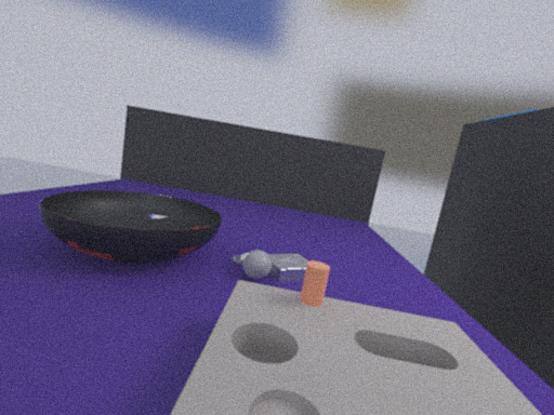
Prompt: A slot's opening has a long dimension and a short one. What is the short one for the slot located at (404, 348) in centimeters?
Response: Approximately 3.5 centimetres.

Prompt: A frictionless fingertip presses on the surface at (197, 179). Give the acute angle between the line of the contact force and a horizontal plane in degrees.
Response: Approximately 0 degrees.

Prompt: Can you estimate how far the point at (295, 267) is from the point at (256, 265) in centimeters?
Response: Approximately 6.7 centimetres.

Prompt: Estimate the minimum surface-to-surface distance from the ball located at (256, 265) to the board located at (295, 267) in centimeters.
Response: Approximately 1.0 centimetres.

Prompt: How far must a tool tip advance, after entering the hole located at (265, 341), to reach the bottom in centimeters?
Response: Approximately 2.8 centimetres.

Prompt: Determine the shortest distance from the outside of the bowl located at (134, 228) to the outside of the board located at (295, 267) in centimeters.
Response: Approximately 7.9 centimetres.

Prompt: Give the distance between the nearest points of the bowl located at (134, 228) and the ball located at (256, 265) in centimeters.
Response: Approximately 5.5 centimetres.

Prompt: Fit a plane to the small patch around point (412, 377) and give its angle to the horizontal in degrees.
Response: Approximately 0 degrees.

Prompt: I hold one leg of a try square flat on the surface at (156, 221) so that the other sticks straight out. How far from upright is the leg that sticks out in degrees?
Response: Approximately 38 degrees.

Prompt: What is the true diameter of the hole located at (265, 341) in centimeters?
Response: Approximately 4.7 centimetres.

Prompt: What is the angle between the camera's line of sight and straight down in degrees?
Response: Approximately 81 degrees.

